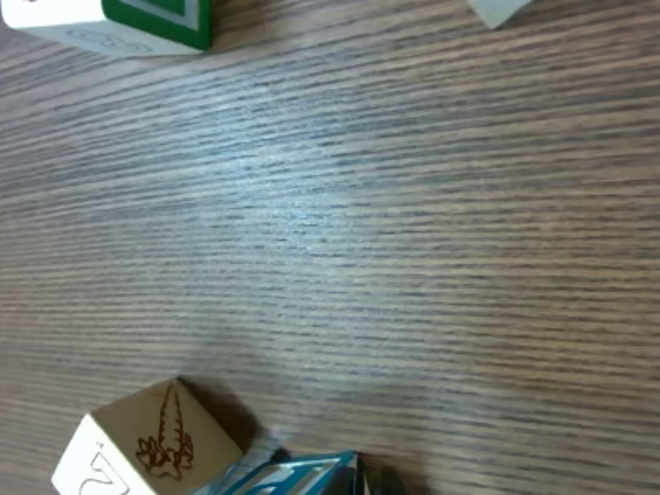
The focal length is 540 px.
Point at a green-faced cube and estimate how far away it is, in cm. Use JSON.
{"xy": [116, 27], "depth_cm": 10.7}
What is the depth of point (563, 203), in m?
0.10
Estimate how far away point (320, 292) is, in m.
0.13
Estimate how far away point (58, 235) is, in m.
0.16
